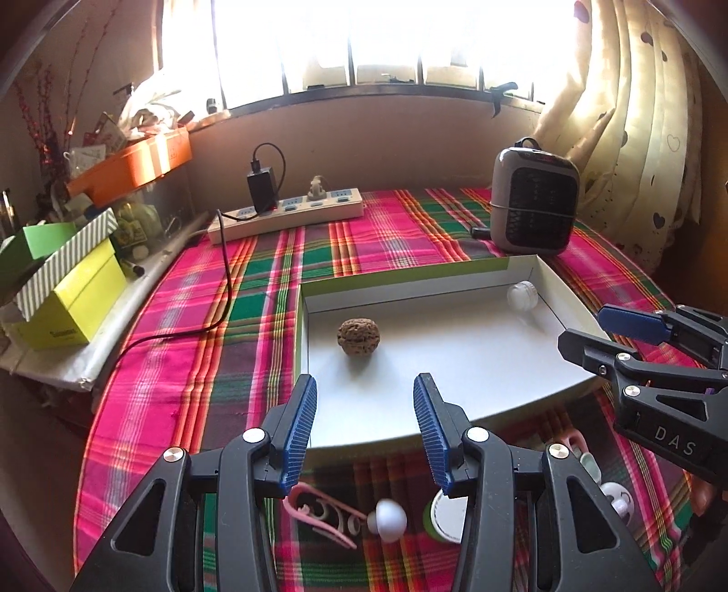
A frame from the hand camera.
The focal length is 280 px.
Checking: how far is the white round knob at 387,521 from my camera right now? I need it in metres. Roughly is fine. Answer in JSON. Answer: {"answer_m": 0.11}
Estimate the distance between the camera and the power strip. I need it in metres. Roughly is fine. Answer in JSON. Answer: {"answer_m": 0.40}
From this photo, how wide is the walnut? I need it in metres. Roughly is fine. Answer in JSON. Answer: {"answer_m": 0.03}
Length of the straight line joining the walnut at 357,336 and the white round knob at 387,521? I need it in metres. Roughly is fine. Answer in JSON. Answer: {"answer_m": 0.13}
